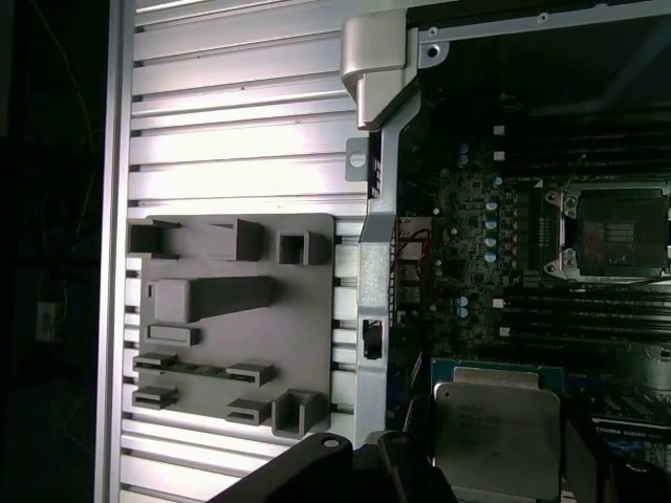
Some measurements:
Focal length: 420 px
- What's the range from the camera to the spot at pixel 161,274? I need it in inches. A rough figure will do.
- I'd say 16 inches.
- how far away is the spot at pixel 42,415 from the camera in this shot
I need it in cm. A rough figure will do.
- That's 156 centimeters.
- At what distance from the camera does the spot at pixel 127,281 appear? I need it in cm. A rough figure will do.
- Maybe 44 centimeters.
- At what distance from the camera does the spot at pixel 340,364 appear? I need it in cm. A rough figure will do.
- It's roughly 37 centimeters from the lens.
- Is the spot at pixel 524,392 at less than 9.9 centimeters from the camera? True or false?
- false
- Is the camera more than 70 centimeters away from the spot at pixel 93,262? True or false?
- true
